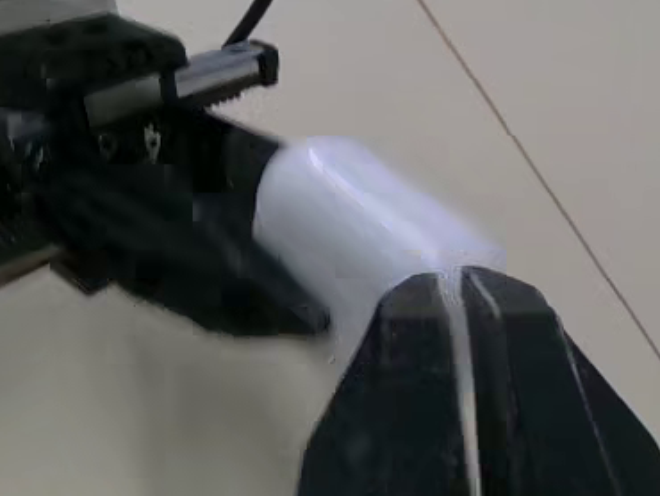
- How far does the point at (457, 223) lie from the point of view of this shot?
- Roughly 11.4 cm
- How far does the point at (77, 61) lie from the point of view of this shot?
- Roughly 15.3 cm
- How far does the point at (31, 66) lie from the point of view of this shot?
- Roughly 15.0 cm
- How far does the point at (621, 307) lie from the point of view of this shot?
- Roughly 30.4 cm
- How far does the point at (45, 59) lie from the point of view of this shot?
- Roughly 15.0 cm
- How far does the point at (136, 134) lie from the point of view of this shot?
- Roughly 16.3 cm
